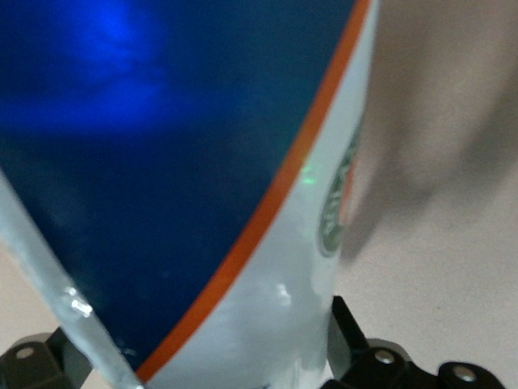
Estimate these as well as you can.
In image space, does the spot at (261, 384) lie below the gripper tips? yes
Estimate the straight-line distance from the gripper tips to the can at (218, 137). 10.4 centimeters
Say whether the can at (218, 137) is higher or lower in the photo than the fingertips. higher
